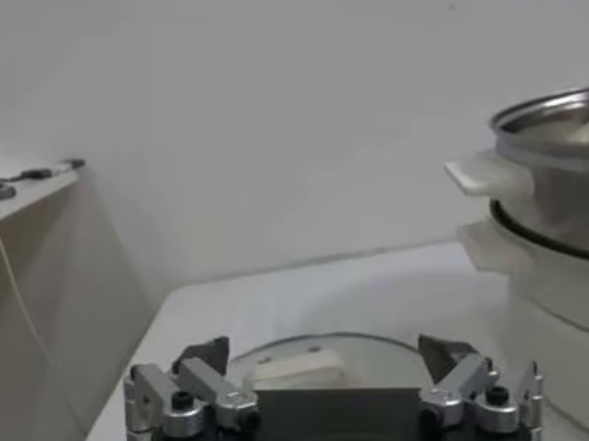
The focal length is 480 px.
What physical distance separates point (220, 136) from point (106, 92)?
17.1 cm

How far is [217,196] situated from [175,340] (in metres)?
0.23

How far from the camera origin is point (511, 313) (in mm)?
400

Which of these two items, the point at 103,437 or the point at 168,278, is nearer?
the point at 103,437

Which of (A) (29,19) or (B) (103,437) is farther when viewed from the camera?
(A) (29,19)

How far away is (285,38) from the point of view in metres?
0.65

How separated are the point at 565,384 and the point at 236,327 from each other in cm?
36.6

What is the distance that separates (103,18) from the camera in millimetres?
649

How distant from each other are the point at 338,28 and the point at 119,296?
0.53 meters

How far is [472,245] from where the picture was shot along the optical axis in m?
0.38

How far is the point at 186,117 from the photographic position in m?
0.68

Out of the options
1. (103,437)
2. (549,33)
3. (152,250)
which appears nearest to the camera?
(103,437)

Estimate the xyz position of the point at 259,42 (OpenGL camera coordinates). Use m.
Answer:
(-0.048, 0.241, -0.649)

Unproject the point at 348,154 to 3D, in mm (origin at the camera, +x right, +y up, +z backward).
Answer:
(79, 95, -692)

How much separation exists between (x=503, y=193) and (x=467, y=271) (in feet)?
1.05

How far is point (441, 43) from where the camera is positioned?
2.098ft

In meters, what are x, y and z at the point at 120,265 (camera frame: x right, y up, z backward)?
(-0.278, -0.073, -0.759)

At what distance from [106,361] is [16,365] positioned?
0.16 m

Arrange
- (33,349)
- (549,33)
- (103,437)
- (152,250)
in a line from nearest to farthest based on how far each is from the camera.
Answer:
1. (103,437)
2. (549,33)
3. (152,250)
4. (33,349)

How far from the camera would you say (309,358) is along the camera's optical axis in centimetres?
38.2

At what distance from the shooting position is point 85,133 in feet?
2.29

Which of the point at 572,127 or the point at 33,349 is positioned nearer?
the point at 572,127

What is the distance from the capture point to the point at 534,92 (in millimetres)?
654
